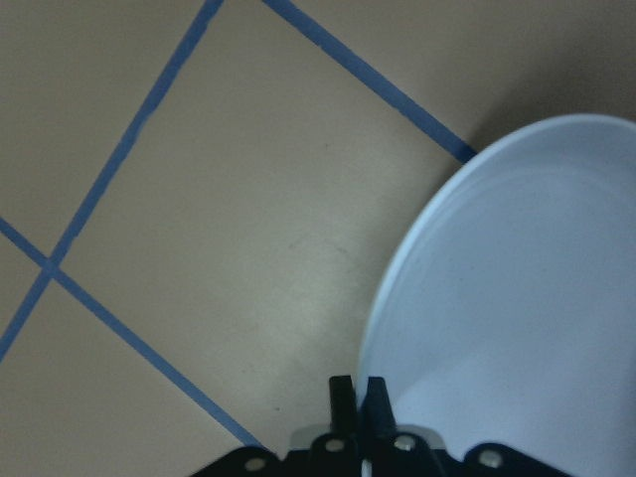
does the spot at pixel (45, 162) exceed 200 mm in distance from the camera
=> yes
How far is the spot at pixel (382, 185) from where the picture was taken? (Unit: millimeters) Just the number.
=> 267
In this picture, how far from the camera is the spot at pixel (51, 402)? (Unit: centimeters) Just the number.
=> 33.7
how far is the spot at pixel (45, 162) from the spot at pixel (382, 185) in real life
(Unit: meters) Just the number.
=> 0.224
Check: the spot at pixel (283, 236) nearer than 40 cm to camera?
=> yes
